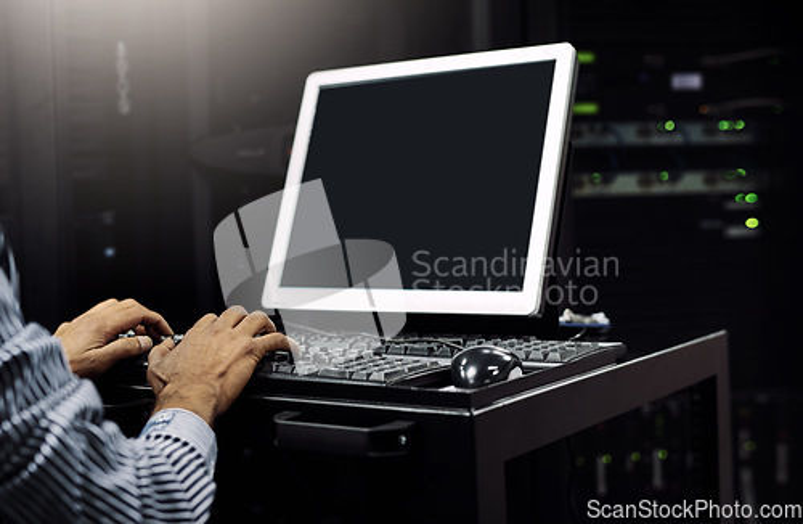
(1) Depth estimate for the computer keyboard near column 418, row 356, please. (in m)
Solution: 1.346 m
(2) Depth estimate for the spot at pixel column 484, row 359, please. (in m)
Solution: 1.179 m
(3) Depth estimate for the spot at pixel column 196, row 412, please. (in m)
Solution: 1.191 m
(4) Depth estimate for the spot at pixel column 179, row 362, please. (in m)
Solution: 1.250 m
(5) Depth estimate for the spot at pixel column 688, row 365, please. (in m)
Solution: 1.493 m
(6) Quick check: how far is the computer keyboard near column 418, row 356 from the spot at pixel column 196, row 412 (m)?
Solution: 0.270 m
